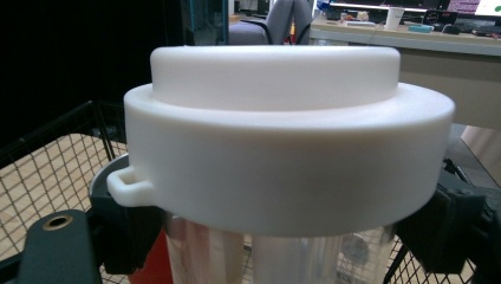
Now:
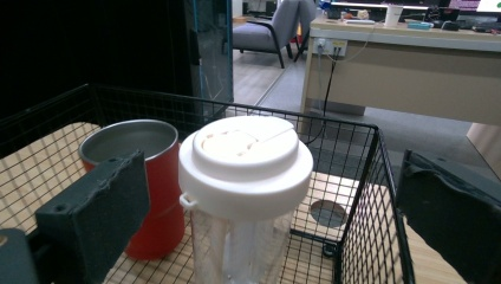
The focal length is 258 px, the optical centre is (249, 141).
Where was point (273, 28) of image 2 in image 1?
[267, 28]
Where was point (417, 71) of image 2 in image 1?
[418, 74]
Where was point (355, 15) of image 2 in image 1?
[354, 17]
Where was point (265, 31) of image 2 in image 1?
[259, 30]
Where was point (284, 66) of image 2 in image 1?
hidden
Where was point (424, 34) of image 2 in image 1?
[425, 38]
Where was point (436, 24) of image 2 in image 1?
[436, 27]
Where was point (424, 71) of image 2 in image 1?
[425, 74]
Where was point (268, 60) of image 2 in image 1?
hidden
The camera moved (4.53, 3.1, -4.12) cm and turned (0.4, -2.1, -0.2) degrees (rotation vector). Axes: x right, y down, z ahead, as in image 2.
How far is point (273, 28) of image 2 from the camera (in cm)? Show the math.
In image 1: (267, 28)
Lens distortion: small
Corrected for the turn = (267, 28) rotated by (-0.4, 2.1, 0.2) degrees = (277, 30)
Parallax in x = 277 - 273 = 4 px, too small to triangulate
Depth ≈ 303.0 cm
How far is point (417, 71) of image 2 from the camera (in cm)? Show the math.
In image 1: (418, 74)
Lens distortion: small
Corrected for the turn = (418, 74) rotated by (-0.4, 2.1, 0.2) degrees = (432, 75)
Parallax in x = 432 - 417 = 15 px
Pixels from centre = 432 - 249 = 183 px
Depth = (focal length × move right - pixels from centre × move ahead) / parallax = (258 × 4.53 - 183 × (-4.12)) / 15 = (1168.74 - (-753.96)) / 15 = 1922.7 / 15 = 128.2 cm
